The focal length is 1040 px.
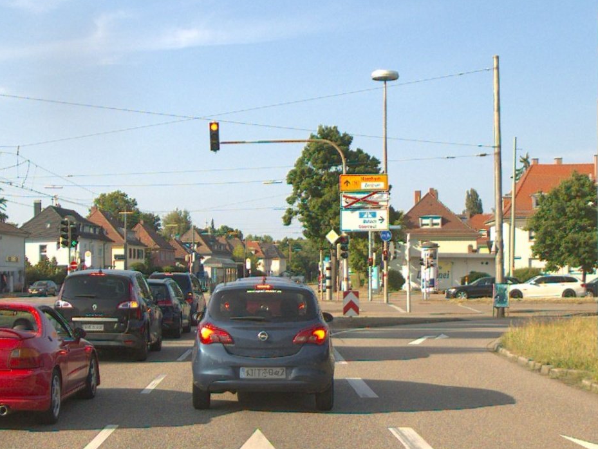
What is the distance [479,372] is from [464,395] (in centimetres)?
368

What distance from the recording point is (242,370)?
38.1 feet

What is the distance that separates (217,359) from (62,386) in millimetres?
1818

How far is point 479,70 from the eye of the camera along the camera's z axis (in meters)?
42.1

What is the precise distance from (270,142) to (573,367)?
2691 cm

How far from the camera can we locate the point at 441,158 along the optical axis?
1663 inches

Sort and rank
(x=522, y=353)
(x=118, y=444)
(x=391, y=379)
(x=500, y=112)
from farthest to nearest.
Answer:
(x=500, y=112) > (x=522, y=353) > (x=391, y=379) > (x=118, y=444)

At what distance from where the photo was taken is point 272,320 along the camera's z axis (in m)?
12.0

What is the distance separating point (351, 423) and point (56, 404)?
3152mm

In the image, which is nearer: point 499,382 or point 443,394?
point 443,394

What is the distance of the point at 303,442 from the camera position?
9576 millimetres

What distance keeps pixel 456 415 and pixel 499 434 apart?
1360 mm

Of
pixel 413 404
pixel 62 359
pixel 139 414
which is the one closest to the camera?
pixel 62 359

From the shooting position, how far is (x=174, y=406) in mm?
12305

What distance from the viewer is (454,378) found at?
16.4m

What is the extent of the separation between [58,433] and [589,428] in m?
5.55

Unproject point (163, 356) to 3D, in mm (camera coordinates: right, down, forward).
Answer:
(-2639, 2438, 19969)

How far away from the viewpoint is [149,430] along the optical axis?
10.2 metres

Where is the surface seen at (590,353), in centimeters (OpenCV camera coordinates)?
(517, 219, 1860)

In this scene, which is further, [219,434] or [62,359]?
[62,359]

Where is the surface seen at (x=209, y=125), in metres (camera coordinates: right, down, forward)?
(-3.71, -3.88, 43.04)

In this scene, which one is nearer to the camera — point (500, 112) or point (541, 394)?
point (541, 394)

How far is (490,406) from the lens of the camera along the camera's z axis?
12.8 meters
